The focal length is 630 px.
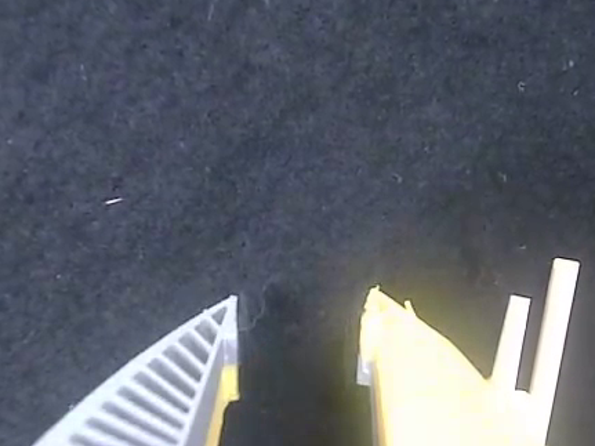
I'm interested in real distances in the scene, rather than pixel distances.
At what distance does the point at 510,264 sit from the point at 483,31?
0.176 feet

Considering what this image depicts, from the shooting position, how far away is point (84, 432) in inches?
3.66

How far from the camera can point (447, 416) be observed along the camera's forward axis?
94 millimetres

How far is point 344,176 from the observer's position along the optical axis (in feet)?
0.46

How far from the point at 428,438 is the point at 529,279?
69 mm

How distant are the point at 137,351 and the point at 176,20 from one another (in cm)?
7.0

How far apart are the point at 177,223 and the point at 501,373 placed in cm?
8.2

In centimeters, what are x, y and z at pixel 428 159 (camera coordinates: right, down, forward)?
(3.0, -1.4, 14.1)

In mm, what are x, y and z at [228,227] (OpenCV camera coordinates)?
(-15, 1, 135)

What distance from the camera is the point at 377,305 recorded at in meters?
0.13

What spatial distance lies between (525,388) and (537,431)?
0.01 metres

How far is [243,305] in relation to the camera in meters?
0.14

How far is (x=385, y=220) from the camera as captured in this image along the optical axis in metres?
0.14

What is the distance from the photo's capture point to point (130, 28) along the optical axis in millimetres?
131

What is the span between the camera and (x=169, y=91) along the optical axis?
0.13 metres

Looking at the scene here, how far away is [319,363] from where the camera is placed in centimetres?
13.9

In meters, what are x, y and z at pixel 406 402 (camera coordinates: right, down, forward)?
(0.017, 0.028, 0.097)
